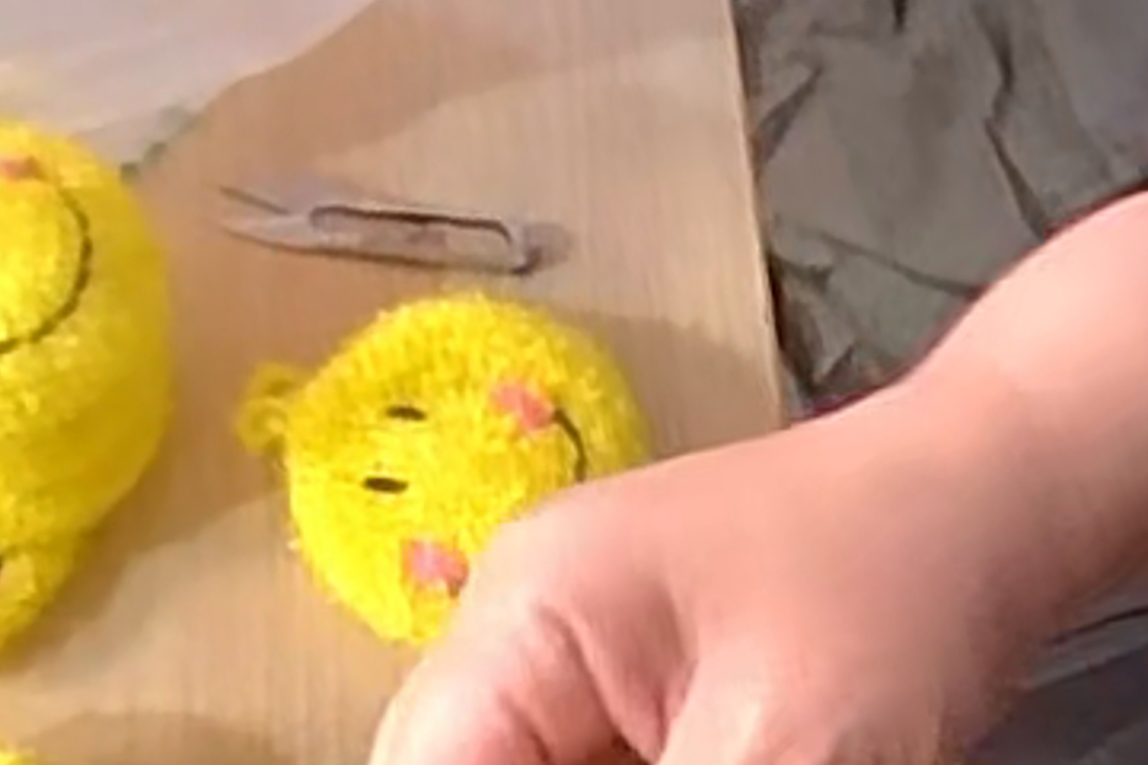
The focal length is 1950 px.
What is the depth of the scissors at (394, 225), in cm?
71.2
